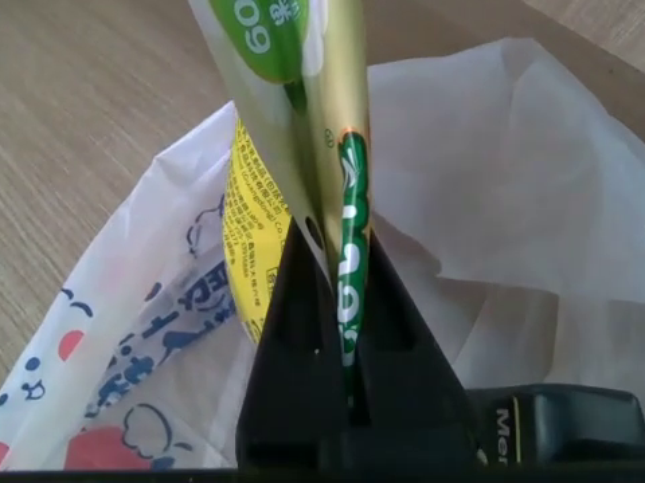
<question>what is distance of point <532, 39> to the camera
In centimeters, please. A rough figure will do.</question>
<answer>about 26 centimeters</answer>
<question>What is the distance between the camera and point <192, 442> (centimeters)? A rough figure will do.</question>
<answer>about 21 centimeters</answer>
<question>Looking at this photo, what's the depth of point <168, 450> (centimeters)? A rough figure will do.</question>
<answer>about 21 centimeters</answer>
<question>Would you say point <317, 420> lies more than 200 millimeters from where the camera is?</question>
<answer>no</answer>
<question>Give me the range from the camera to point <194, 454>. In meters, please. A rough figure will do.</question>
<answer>about 0.21 meters</answer>
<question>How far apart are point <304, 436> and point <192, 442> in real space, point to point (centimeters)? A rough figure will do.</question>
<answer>about 18 centimeters</answer>
